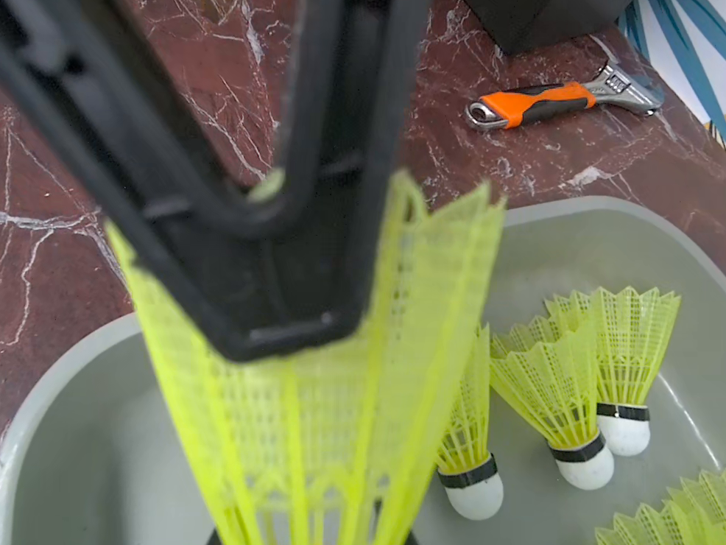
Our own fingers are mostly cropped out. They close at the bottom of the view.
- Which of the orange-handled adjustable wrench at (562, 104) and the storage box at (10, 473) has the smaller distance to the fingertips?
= storage box
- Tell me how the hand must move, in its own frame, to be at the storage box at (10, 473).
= left by 3.8 inches / down by 1.7 inches / forward by 1.9 inches
